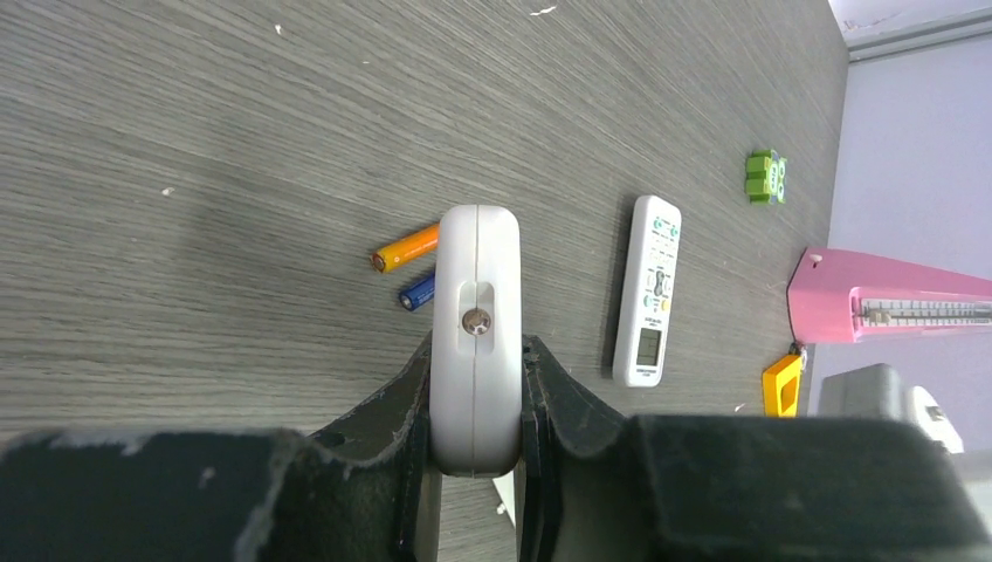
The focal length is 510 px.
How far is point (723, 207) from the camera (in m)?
0.478
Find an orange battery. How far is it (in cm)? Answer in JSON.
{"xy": [404, 251], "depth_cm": 22.0}
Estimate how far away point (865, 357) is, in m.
0.730
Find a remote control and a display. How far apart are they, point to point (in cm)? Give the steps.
Remote control: pixel (652, 251), depth ≈ 34.4 cm
Display: pixel (649, 345), depth ≈ 35.4 cm
Difference across the image ≈ 6.6 cm
Depth difference = 35.4 - 34.4 = 1.0 cm
Total distance = sqrt(difference across the image^2 + depth difference^2) = sqrt(6.6^2 + 1.0^2) = 6.7 cm
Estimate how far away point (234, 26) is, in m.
0.176
